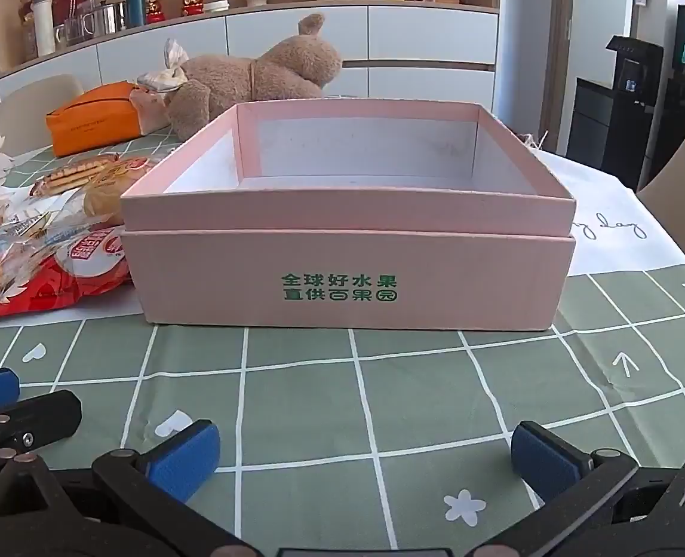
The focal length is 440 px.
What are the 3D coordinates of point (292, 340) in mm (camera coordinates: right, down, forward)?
(-23, 28, 200)

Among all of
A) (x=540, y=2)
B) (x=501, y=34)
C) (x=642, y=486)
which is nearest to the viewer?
(x=642, y=486)

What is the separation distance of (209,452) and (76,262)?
165mm

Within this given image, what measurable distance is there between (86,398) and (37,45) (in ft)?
5.15

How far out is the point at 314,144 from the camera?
1.202ft

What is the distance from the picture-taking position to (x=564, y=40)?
8.303ft

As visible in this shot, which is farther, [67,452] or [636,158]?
[636,158]

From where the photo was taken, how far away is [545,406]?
0.16m

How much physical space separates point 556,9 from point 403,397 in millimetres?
3317

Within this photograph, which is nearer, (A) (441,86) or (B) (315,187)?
(B) (315,187)

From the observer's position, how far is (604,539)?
1.95 inches

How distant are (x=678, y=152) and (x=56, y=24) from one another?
1.97 meters

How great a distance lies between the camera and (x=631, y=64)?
5.466ft

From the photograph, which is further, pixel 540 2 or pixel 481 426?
pixel 540 2

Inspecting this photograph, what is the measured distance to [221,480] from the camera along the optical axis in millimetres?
140

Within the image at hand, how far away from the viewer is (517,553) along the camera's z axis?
0.169ft

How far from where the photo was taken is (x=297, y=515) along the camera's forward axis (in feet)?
0.42

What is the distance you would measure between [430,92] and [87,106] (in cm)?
109.3

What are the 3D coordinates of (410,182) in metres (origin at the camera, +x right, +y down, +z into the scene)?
(0.056, -0.080, 0.362)

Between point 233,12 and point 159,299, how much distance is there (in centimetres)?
127.4

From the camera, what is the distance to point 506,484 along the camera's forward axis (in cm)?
13.3

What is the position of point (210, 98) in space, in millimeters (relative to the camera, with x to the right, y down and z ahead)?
(-159, -218, 490)

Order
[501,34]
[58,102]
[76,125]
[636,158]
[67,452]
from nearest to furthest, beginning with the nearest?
[67,452] → [76,125] → [58,102] → [501,34] → [636,158]
